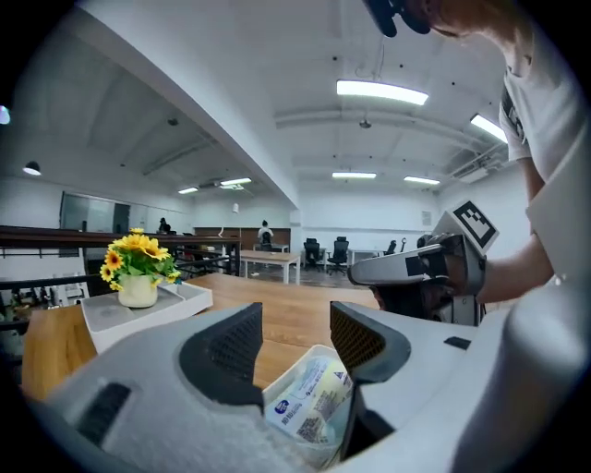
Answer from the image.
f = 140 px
Question: Find the depth of the surface at column 278, row 214. Measure in feet. Format: JSON
Answer: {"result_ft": 18.3}

Question: How far back from the lens is the surface at column 256, row 288 (feet)? Format: JSON
Answer: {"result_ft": 2.3}

Question: For the surface at column 363, row 299 and the surface at column 307, row 204, which is farther from the camera? Format: JSON
Answer: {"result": "surface at column 307, row 204"}

